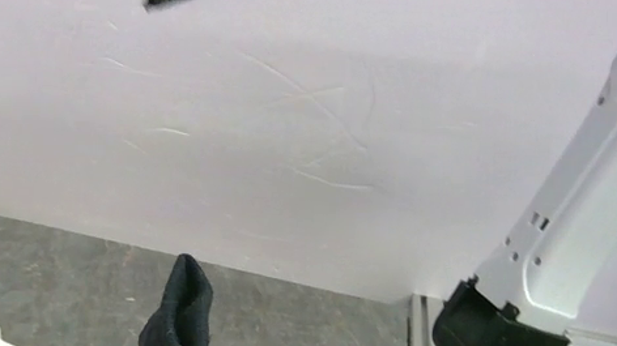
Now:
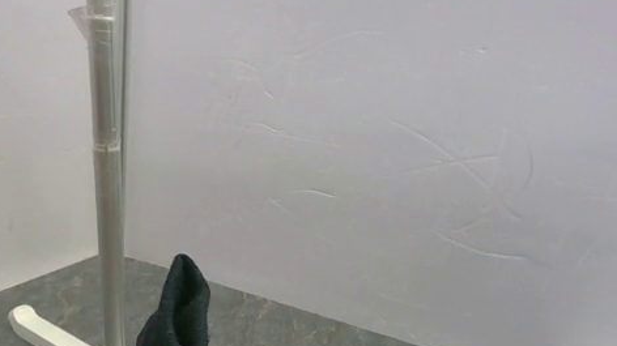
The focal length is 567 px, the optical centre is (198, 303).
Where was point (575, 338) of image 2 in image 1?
[419, 260]
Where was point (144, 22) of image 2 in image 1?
out of view
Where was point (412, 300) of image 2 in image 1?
[273, 236]
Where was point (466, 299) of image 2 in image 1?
[322, 231]
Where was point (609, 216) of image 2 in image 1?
[442, 143]
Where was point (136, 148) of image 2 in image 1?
out of view
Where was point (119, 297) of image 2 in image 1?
out of view
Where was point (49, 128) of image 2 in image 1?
out of view
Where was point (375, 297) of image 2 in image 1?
[238, 234]
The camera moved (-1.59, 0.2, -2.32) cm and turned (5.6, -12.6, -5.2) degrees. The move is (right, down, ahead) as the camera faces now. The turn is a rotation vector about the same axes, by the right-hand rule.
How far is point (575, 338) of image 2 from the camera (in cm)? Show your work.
Match in image 1: (419, 260)
Lens distortion: small
Corrected for the turn = (419, 260) rotated by (-5.6, 12.6, 5.2) degrees = (579, 343)
Shift in y = 343 - 338 = 5 px, too small to triangulate
Depth by eye: about 69.2 cm
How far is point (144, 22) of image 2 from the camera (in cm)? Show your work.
Match in image 1: out of view, so can't triangulate
Depth by eye: about 86.5 cm
